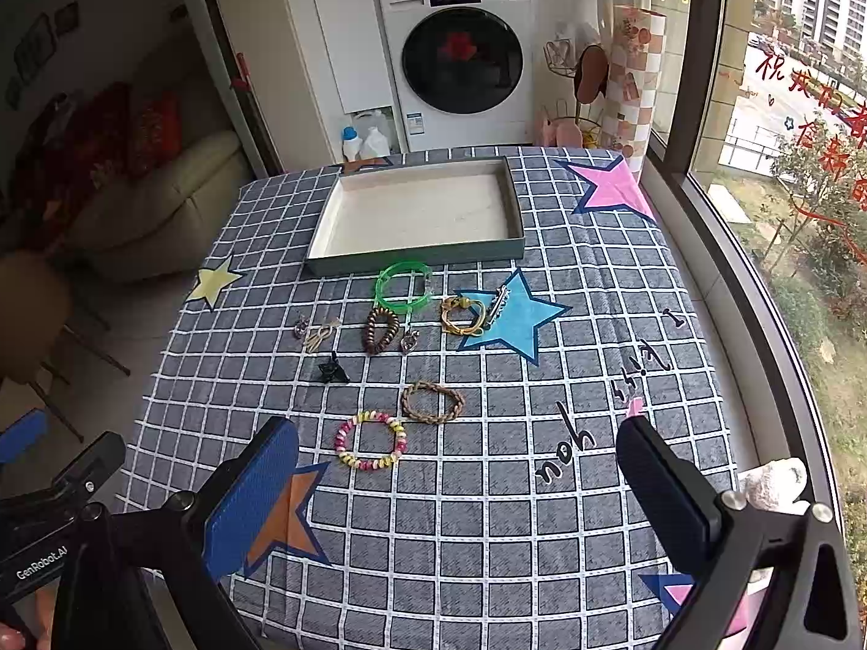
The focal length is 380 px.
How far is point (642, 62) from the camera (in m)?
0.851
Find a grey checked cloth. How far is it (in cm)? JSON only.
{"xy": [464, 565], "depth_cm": 28.0}
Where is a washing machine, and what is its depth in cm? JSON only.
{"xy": [457, 34], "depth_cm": 119.4}
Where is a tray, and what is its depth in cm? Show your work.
Location: (446, 211)
Edge pixels: (317, 224), (519, 206)
Span in the image = sqrt((519 - 317)**2 + (224 - 206)**2) = 203 px
Physical span ~ 30.8 cm
Distance = focal length * physical span / span in the image = 380 * 30.8 / 203 = 57.7 cm
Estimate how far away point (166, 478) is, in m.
0.336
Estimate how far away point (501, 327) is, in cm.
42.6
